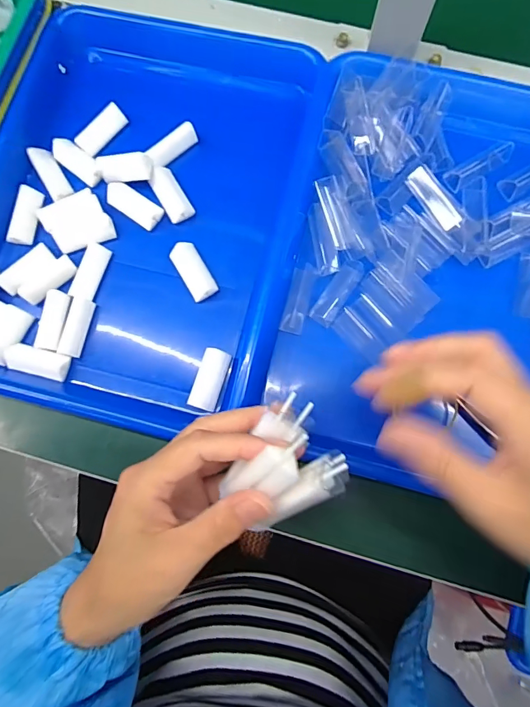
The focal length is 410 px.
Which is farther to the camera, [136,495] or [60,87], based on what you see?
[60,87]

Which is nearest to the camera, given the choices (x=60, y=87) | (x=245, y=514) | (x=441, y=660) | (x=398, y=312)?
(x=245, y=514)

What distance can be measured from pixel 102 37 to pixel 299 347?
1.062 ft

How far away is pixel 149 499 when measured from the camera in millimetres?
220

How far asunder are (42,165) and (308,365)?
27.6 centimetres

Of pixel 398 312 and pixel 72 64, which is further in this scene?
pixel 72 64

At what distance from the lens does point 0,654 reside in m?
0.235

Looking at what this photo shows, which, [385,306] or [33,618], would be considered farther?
[385,306]

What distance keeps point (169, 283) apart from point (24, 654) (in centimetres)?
25.3

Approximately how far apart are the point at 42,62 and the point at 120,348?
256 mm

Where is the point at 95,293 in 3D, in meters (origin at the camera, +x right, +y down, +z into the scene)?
(-0.136, -0.048, 0.332)

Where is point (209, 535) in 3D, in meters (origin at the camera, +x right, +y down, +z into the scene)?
(-0.029, 0.096, 0.217)

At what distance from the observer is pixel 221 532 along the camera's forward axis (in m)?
0.217

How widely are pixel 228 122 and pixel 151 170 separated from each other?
81 mm

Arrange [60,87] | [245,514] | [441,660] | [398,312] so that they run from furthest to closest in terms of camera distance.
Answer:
[441,660]
[60,87]
[398,312]
[245,514]

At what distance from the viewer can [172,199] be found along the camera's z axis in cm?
34.0

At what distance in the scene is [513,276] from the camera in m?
0.329

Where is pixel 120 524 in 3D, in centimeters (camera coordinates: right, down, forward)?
(-7.7, 9.2, 22.1)

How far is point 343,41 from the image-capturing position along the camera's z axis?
0.368 meters

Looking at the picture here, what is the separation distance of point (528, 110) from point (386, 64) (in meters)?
0.120

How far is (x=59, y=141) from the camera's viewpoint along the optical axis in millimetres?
346

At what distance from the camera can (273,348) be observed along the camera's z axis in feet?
1.069

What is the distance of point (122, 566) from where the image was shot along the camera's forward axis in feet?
0.726
